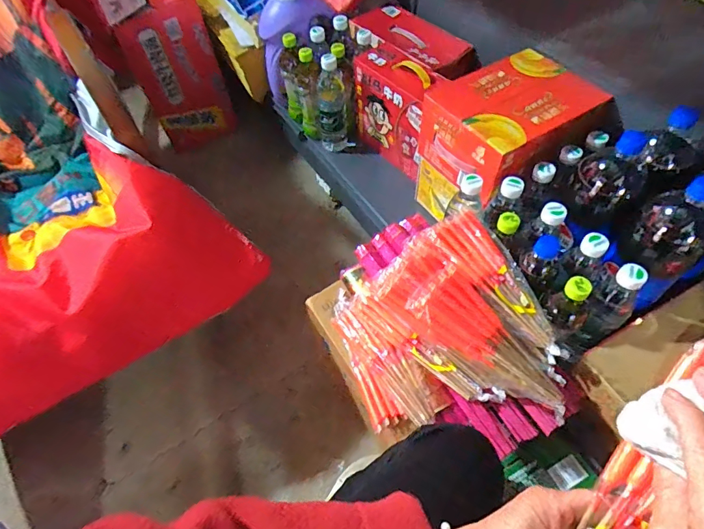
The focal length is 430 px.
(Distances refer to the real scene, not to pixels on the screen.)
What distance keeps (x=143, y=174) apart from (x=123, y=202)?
6.8 cm

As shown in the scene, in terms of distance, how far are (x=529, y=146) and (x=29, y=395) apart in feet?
3.056

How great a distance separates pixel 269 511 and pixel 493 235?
521 mm

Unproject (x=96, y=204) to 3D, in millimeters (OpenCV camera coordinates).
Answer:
(-495, -115, 833)

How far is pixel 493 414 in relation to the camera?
0.618 m

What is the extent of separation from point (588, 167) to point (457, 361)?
0.343 m

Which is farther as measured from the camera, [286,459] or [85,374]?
[286,459]

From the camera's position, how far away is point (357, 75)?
100.3 cm

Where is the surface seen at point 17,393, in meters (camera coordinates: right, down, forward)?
(-0.559, 0.216, 0.717)

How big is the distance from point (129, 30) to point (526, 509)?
5.105ft

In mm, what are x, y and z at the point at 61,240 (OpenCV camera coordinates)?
(-511, -42, 755)

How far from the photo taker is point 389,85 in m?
0.930

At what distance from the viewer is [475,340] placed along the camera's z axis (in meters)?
0.581

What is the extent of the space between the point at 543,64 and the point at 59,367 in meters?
1.033

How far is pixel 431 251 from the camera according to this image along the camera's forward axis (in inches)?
25.92

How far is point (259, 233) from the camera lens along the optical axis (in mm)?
1190

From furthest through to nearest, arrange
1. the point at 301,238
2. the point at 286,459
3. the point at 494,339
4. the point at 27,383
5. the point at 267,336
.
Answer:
the point at 301,238 → the point at 267,336 → the point at 286,459 → the point at 27,383 → the point at 494,339

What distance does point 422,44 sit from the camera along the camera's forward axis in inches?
40.03

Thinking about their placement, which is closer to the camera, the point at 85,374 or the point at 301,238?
the point at 85,374

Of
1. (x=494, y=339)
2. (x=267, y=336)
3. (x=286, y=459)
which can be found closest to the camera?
(x=494, y=339)

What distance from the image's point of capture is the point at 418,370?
26.48 inches

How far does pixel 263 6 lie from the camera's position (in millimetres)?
1148

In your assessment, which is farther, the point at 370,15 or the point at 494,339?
the point at 370,15
